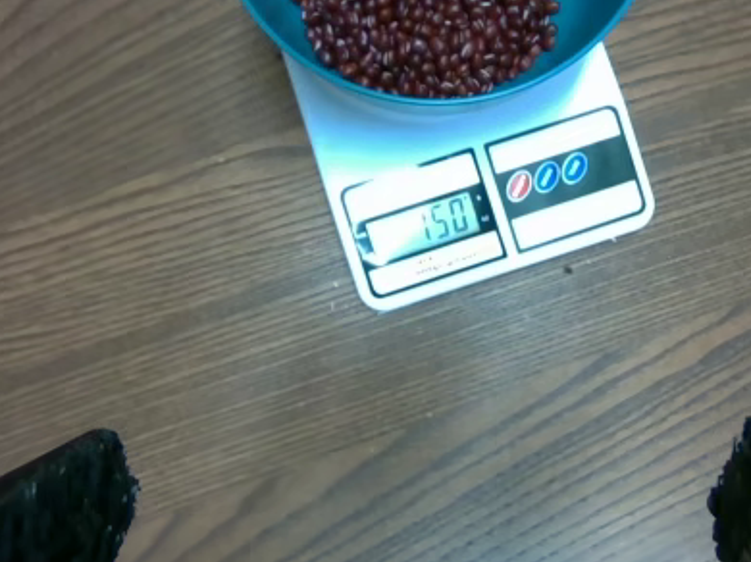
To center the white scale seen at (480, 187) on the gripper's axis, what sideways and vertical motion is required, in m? Right 0.021 meters, then down 0.035 meters
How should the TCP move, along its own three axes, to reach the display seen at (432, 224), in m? Left 0.002 meters, then down 0.051 meters, then forward 0.206 meters
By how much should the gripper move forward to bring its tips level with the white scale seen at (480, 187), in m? Approx. 0.215 meters
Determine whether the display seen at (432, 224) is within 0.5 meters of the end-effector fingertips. Yes
